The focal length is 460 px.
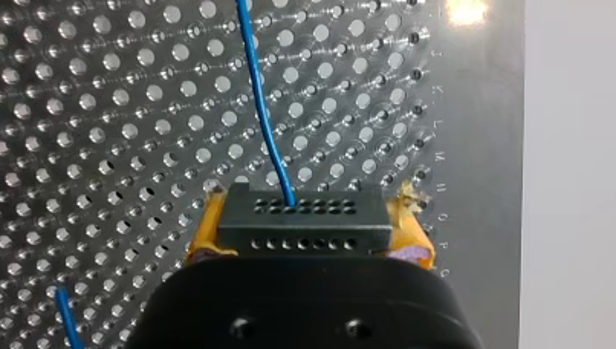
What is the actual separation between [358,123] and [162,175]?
12.5cm

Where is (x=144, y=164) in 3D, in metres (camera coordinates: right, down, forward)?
(-0.101, -0.006, 0.281)

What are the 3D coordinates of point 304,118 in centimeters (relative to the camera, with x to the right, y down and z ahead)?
(-0.2, -3.3, 27.2)

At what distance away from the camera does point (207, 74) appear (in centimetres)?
26.4

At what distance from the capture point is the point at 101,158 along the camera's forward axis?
0.914ft

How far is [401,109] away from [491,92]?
0.170ft

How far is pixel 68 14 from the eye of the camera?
0.25 meters

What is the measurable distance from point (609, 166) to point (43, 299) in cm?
37.7

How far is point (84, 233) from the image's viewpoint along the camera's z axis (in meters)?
0.29

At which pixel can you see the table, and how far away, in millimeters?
[95,109], 270 millimeters

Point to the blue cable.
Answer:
(265,124)

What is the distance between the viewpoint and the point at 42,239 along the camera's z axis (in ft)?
0.97

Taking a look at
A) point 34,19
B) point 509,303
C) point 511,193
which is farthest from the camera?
point 509,303

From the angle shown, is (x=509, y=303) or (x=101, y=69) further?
(x=509, y=303)

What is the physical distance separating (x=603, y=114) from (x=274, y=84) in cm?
19.5

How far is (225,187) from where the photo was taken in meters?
0.28

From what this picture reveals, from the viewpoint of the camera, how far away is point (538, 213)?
0.29m

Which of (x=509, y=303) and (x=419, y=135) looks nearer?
(x=419, y=135)

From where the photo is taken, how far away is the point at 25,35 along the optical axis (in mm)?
257
